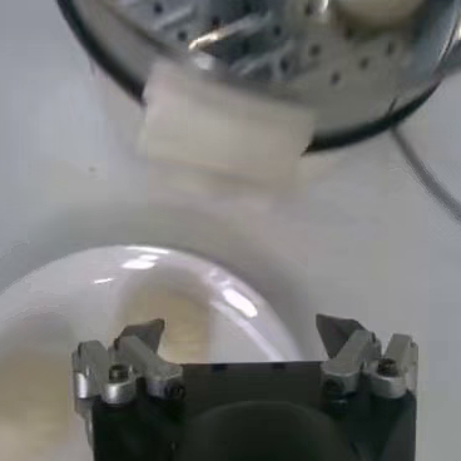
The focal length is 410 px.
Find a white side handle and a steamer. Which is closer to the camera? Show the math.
White side handle: pixel (226, 125), depth ≈ 20.0 cm
Steamer: pixel (328, 63), depth ≈ 27.2 cm
Comparison: 20.0 < 27.2
Closer: white side handle
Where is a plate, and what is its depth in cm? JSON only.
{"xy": [15, 338], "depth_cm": 33.5}
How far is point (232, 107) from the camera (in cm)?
19.9
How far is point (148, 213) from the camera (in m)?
0.38
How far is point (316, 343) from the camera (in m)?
0.39
